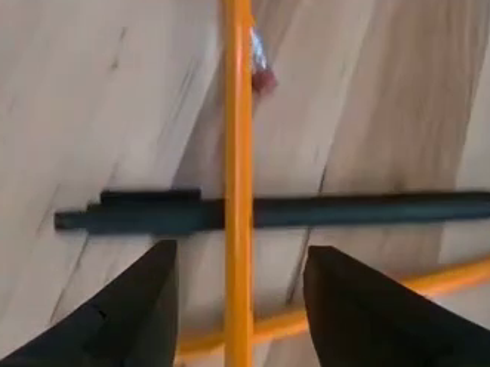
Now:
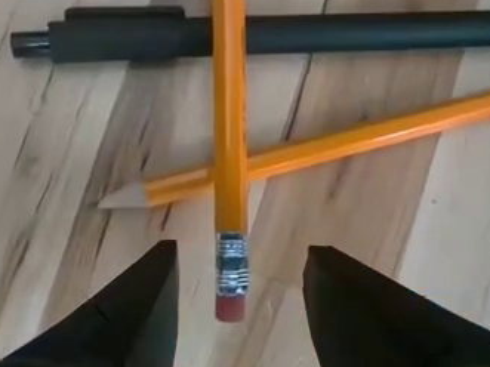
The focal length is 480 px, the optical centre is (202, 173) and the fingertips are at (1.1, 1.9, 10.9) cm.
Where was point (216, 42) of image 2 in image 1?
[228, 214]
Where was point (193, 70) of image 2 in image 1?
[208, 242]
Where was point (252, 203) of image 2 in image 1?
[256, 366]
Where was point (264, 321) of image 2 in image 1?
out of view
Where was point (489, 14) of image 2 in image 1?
[465, 194]
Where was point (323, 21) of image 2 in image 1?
[320, 200]
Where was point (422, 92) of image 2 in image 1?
[410, 261]
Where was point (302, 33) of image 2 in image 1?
[301, 210]
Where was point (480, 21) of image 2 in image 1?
[458, 200]
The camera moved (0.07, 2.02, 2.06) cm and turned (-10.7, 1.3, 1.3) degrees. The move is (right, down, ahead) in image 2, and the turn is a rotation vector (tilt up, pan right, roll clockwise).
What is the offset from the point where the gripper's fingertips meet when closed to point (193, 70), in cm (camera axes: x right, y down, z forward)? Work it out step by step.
Match in image 1: (208, 242)
Lens distortion: small
Without the rotation = (208, 242) rotated by (10.7, -1.3, -1.3) degrees = (198, 152)
Shift in y = 152 − 70 = 82 px
Pixels from centre = 152 − 173 = -21 px
Depth = (focal length × move down − pixels from centre × move ahead) / shift = (480 × 2.02 − (-21) × 2.06) / 82 = (969.6 − (-43.26)) / 82 = 1012.86 / 82 = 12.4 cm
Right of the camera = (x − centre x) × depth / focal length = (193 − 202) × 12.4 / 480 = -0.2 cm
Down from the camera = (y − centre y) × depth / focal length = (70 − 173) × 12.4 / 480 = -2.7 cm
From the fingertips = (right, down, depth) − fingertips = (-0.2, -2.7, 12.4) − (1.1, 1.9, 10.9) = (-1.3, -4.6, 1.5) cm
Between the fingers? no
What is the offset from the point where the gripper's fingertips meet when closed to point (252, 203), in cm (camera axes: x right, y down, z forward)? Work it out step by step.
Match in image 1: (256, 366)
Lens distortion: small
Without the rotation = (256, 366) rotated by (10.7, -1.3, -1.3) degrees = (245, 267)
Shift in y = 267 − 203 = 64 px
Pixels from centre = 267 − 173 = 94 px
Depth = (focal length × move down − pixels from centre × move ahead) / shift = (480 × 2.02 − 94 × 2.06) / 64 = (969.6 − 193.64) / 64 = 775.96 / 64 = 12.1 cm
Right of the camera = (x − centre x) × depth / focal length = (252 − 202) × 12.1 / 480 = 1.3 cm
Down from the camera = (y − centre y) × depth / focal length = (203 − 173) × 12.1 / 480 = 0.8 cm
From the fingertips = (right, down, depth) − fingertips = (1.3, 0.8, 12.1) − (1.1, 1.9, 10.9) = (0.2, -1.1, 1.2) cm
Between the fingers? maybe
